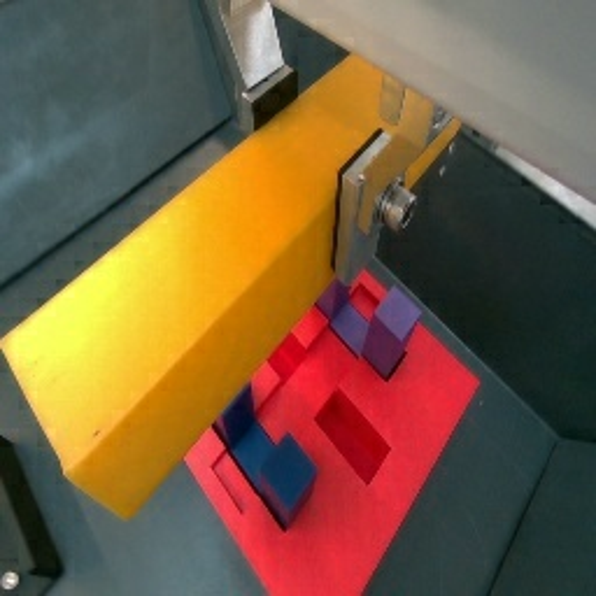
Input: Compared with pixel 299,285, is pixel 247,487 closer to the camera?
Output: No.
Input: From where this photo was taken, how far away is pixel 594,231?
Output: 280 mm.
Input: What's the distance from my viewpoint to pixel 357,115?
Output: 128 mm.
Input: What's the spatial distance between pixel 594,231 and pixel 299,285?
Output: 287 mm.
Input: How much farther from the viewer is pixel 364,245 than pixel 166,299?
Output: 30 mm.
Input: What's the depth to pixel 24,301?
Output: 431 mm.
